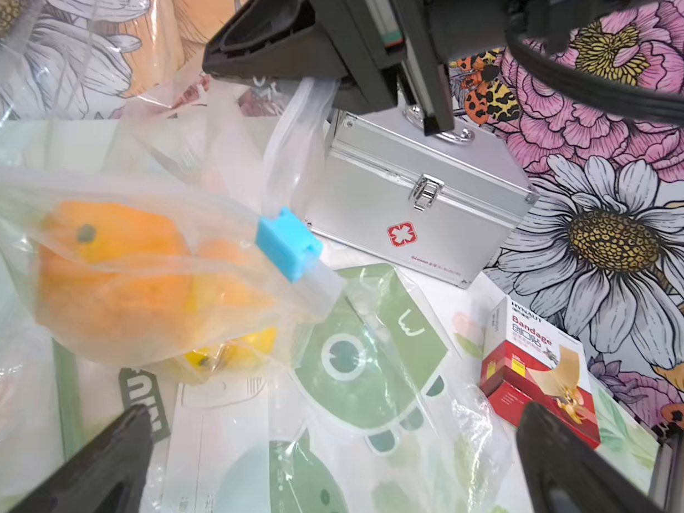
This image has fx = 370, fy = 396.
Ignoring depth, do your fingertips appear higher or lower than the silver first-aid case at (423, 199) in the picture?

Lower.

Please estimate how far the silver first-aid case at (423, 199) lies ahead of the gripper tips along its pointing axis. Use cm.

35 centimetres.

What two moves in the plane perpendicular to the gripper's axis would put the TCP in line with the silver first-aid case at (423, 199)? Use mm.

Right: 102 millimetres, then down: 101 millimetres.

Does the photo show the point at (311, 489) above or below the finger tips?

Below.

